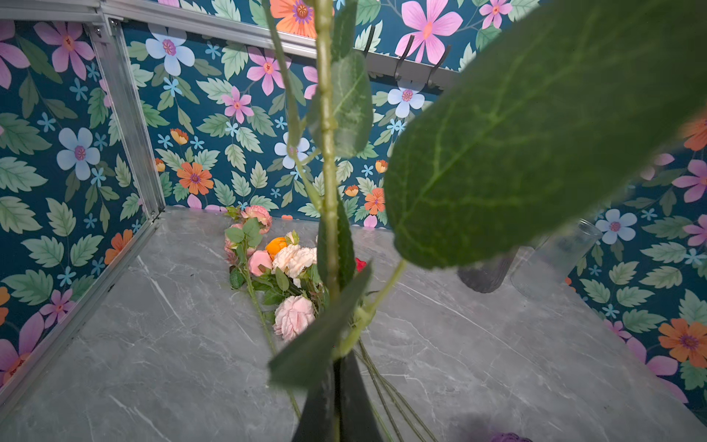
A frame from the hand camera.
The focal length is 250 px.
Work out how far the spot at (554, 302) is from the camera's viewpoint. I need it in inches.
25.2 in

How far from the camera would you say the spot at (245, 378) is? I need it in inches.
15.0 in

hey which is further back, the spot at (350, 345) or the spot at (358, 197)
the spot at (358, 197)

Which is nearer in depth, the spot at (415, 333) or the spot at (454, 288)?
the spot at (415, 333)

